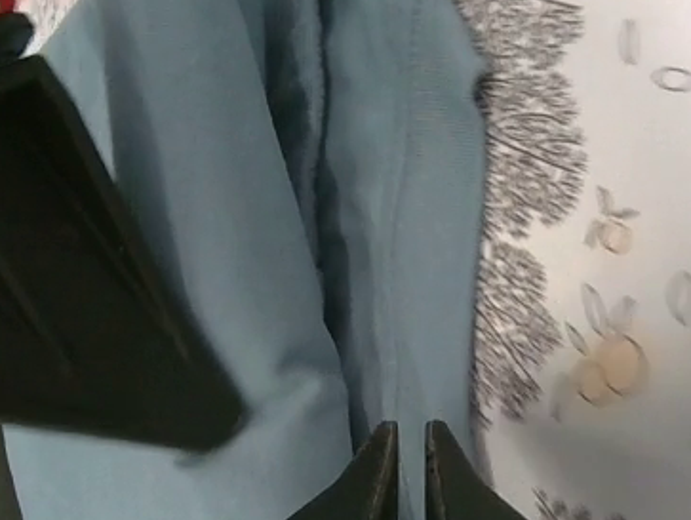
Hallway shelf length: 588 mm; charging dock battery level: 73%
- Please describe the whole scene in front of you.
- A blue-grey piece of fabric with folds and a seam runs from the top of the view to the bottom. To its right is a whitish surface printed with dark branching shapes and small orange fruit-like designs. A large dark object covers part of the left side, and two dark gripper tips point up from the bottom edge.
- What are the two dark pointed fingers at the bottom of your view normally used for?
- Gripping and picking up objects
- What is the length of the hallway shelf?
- 588 mm
- What's the camera's distance to the point at (309, 301)? Tell me briefly.
- Maybe 0.177 m.
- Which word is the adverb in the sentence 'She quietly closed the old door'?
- Quietly
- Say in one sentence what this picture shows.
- A rumpled blue-grey cloth lies on a pale surface printed with plant-like designs, with dark gripper parts showing at the edges of the view.
